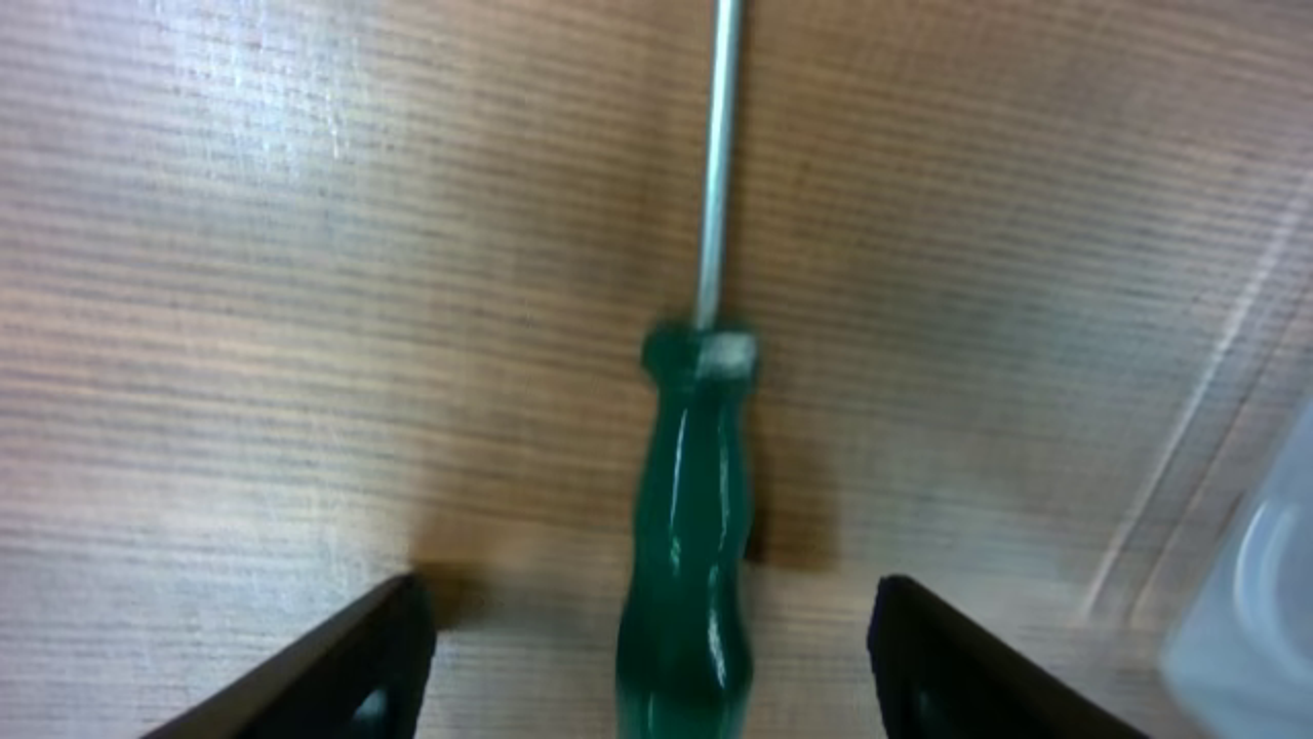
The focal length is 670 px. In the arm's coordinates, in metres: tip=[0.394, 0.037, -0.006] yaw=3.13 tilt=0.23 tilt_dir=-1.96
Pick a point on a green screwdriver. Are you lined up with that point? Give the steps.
Green screwdriver: pixel (682, 649)
Where the gripper would land: (653, 607)
Gap right in the picture ≈ 0.003 m
Gap up in the picture ≈ -0.002 m
Picture right, in the arm's axes = (cos(yaw), sin(yaw)) = (cos(3.13), sin(3.13)) = (-1.000, 0.012)
Picture up, in the arm's axes = (-sin(yaw), cos(yaw)) = (-0.012, -1.000)
Move = gap right · picture right + gap up · picture up = 0.003 · (-1.000, 0.012) + (-0.002) · (-0.012, -1.000) = (-0.003, 0.002) m
New position = tip + move = (0.394, 0.037) + (-0.003, 0.002) = (0.391, 0.039) m
Length of the move = √((-0.003)² + 0.002²) = 0.004 m
Lined up (within 0.02 m)? 0.004 < 0.02, so yes
